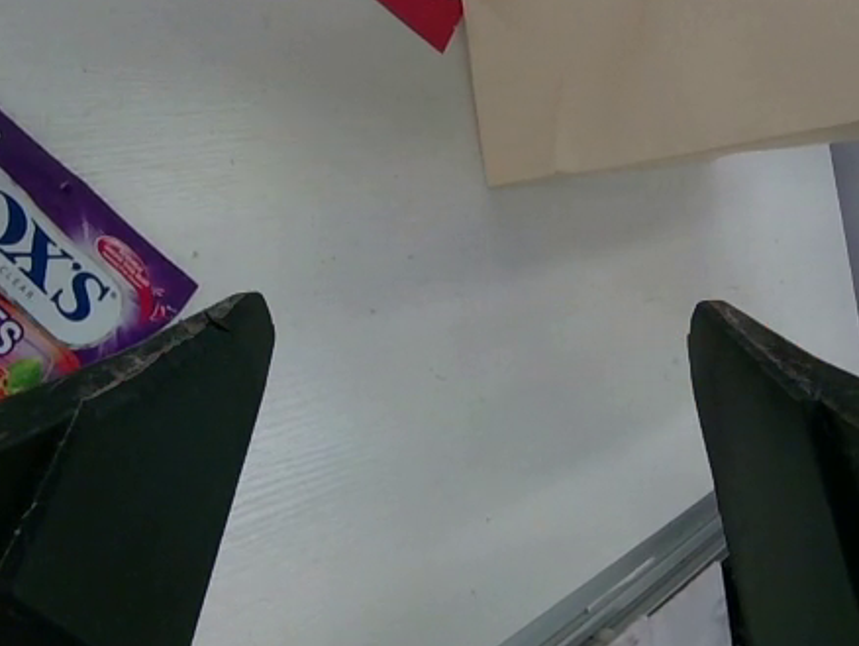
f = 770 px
gripper advance needed to reach the purple packet (cm): 7.0
hand lateral shift for the purple packet (cm): left 16.2
